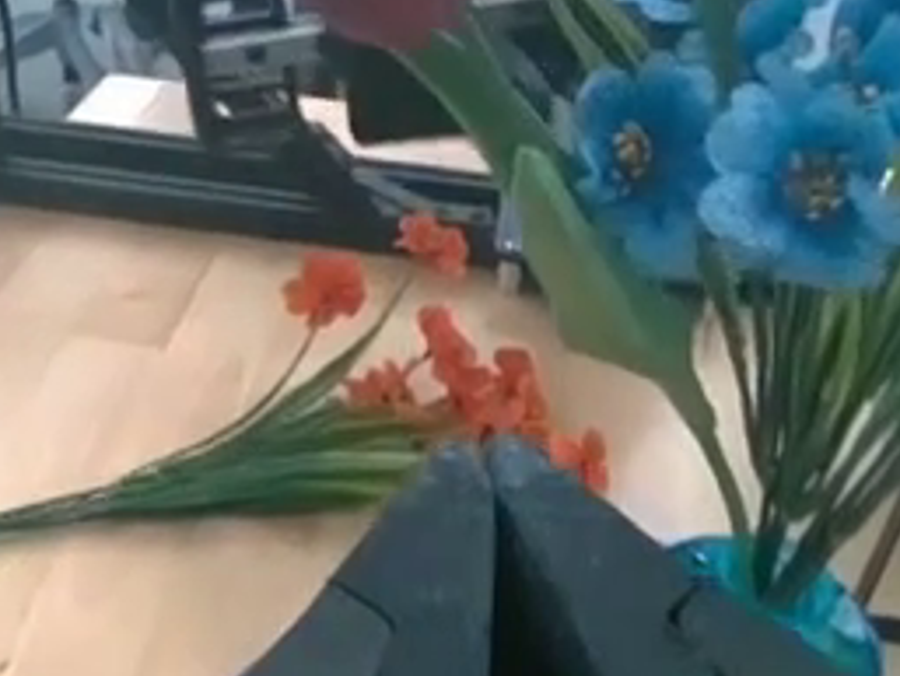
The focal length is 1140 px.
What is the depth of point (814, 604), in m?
0.295
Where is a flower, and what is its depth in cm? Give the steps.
Pixel: (807, 222)
Edges: (806, 280), (813, 88)
Apparent span = √((813 - 806)² + (280 - 88)²) = 192 px
Physical span ≈ 3.0 cm
Depth = focal length × physical span / apparent span = 1140 × 3.0 / 192 = 17.8 cm
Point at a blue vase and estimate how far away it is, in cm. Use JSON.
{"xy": [838, 607], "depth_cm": 30.2}
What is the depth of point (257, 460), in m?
0.443
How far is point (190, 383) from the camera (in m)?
0.508
